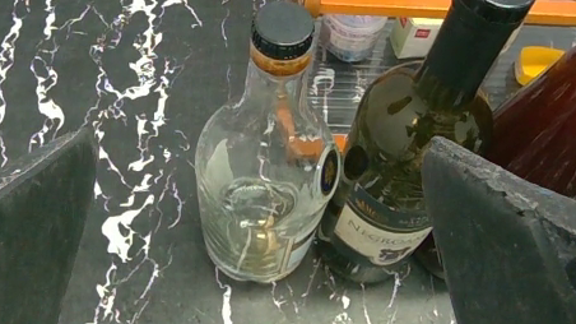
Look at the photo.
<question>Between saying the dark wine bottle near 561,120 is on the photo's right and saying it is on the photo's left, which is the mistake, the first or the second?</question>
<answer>the second</answer>
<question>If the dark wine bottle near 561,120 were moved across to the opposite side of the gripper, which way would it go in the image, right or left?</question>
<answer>left</answer>
